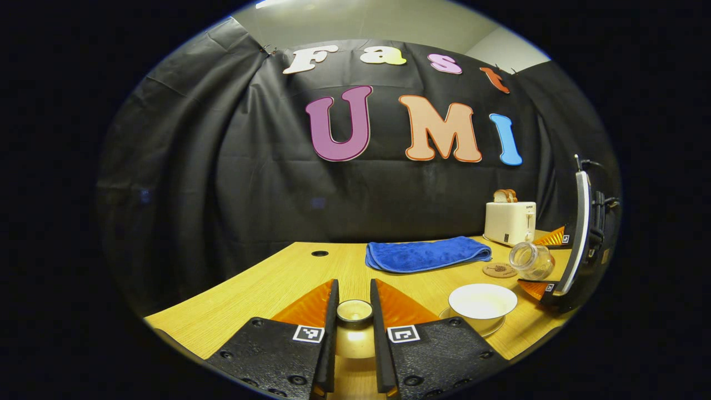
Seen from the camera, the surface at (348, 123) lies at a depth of twenty-three inches.
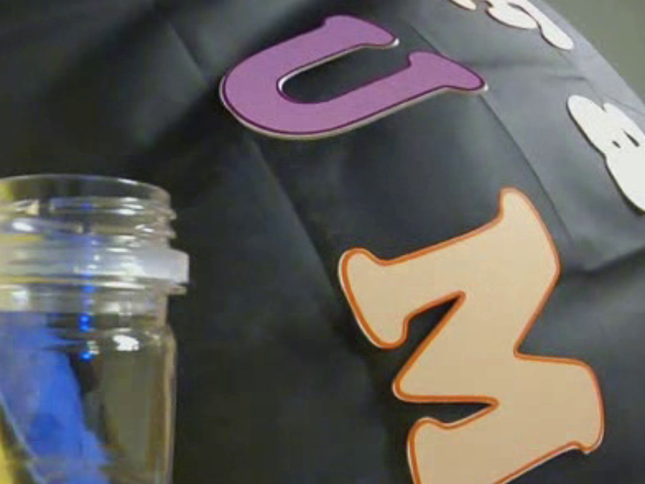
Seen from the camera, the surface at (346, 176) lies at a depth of twenty-six inches.
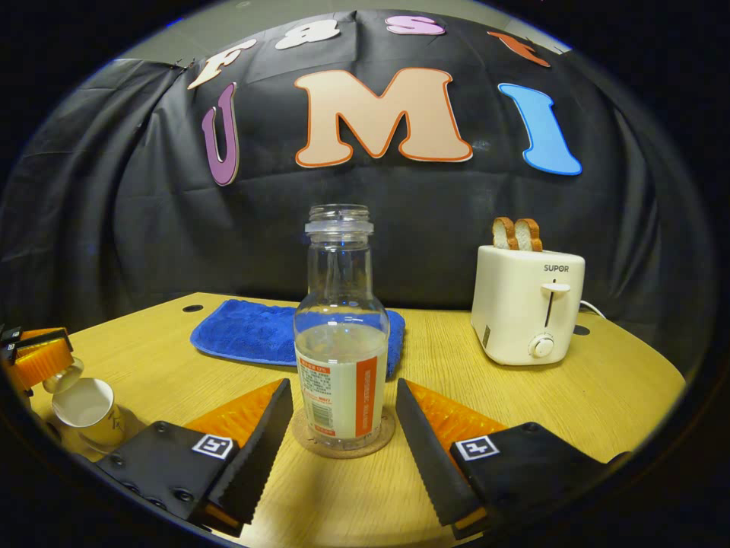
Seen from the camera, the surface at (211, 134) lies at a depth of nineteen inches.
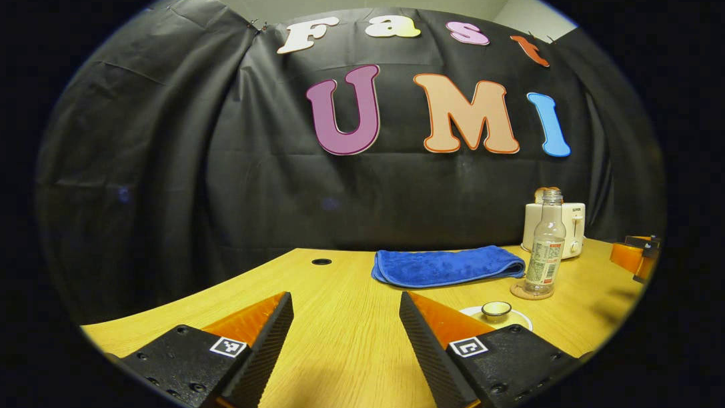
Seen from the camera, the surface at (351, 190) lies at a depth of twenty-seven inches.
